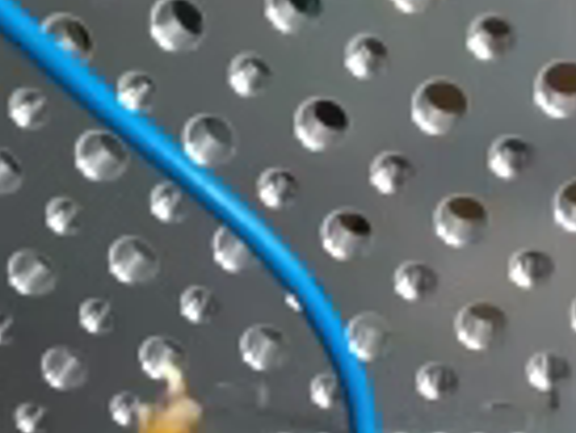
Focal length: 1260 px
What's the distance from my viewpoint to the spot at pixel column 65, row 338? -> The estimated depth of the spot at pixel column 65, row 338 from the camera is 23.9 cm.
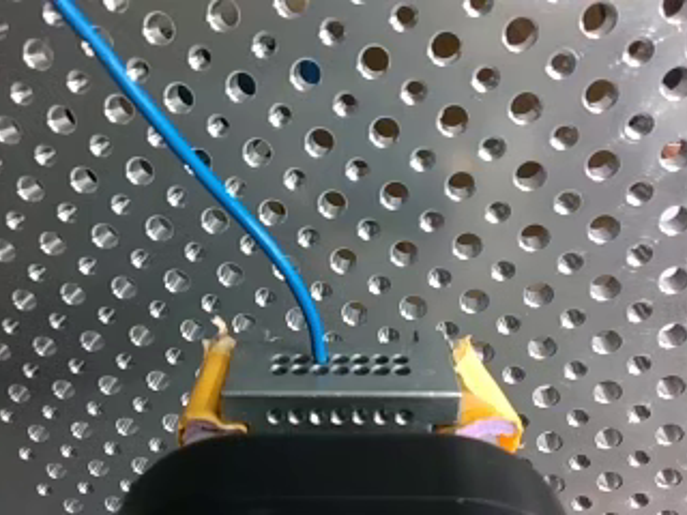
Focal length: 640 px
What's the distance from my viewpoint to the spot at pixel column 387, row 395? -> The estimated depth of the spot at pixel column 387, row 395 from the camera is 10.8 cm.
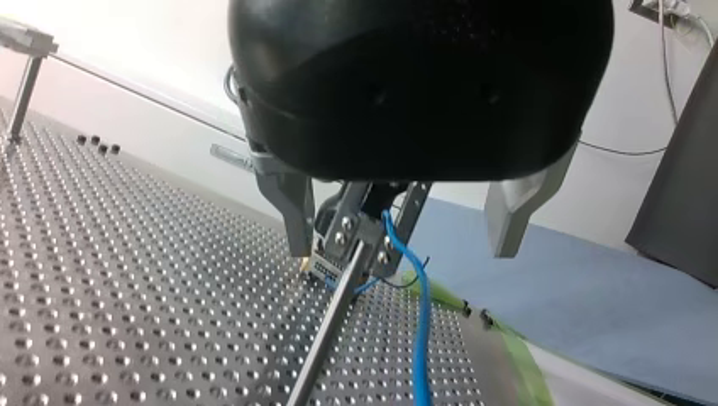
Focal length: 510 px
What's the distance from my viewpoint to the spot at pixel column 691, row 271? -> The estimated depth of the spot at pixel column 691, row 271 from the camera is 110.3 cm.
